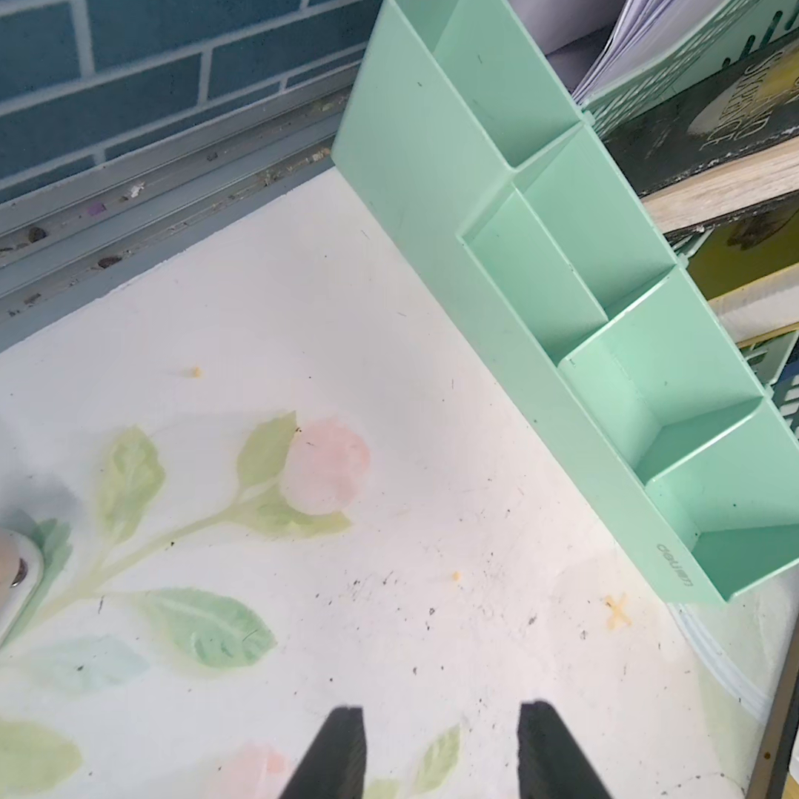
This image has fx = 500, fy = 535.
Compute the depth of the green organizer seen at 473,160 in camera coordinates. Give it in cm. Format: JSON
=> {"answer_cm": 21.9}
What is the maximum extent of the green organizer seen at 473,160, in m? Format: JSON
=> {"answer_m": 0.333}
